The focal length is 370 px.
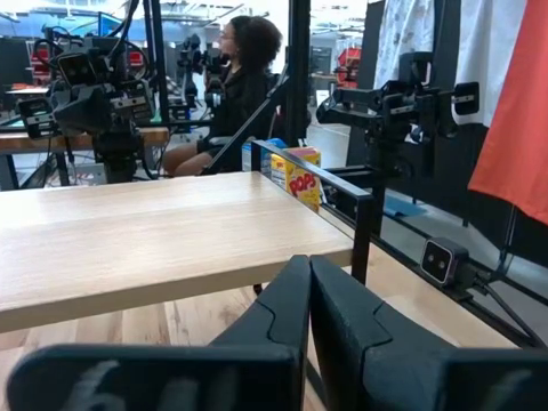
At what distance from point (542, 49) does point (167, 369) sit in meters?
2.330

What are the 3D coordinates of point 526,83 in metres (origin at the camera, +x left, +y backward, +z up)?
(-1.307, -1.880, 0.628)

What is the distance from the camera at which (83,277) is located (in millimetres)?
187

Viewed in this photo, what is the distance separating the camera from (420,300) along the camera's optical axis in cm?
43.2

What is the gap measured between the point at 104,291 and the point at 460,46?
108.16 inches

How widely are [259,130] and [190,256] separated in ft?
2.015

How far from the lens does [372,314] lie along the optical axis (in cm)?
6.9

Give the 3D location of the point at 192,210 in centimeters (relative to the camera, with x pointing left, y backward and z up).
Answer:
(6.1, -28.0, -0.4)

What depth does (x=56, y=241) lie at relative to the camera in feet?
0.746

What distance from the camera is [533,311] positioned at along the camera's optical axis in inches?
73.75

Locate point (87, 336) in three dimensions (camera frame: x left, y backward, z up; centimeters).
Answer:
(19.0, -37.7, -13.4)

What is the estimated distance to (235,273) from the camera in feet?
0.660

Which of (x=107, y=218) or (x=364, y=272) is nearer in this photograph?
(x=364, y=272)

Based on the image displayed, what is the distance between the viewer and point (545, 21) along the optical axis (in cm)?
176.4

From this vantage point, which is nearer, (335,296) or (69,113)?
(335,296)

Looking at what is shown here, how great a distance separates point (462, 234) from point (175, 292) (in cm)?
283.3

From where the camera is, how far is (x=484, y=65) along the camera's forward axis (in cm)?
224.0

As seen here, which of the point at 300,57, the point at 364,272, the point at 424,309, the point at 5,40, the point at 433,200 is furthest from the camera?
the point at 5,40

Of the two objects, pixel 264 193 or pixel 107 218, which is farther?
pixel 264 193

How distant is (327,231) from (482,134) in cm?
258.4

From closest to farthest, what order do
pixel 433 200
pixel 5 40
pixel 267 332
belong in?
1. pixel 267 332
2. pixel 433 200
3. pixel 5 40

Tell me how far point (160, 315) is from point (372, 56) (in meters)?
3.350

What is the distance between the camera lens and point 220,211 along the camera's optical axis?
27.8cm
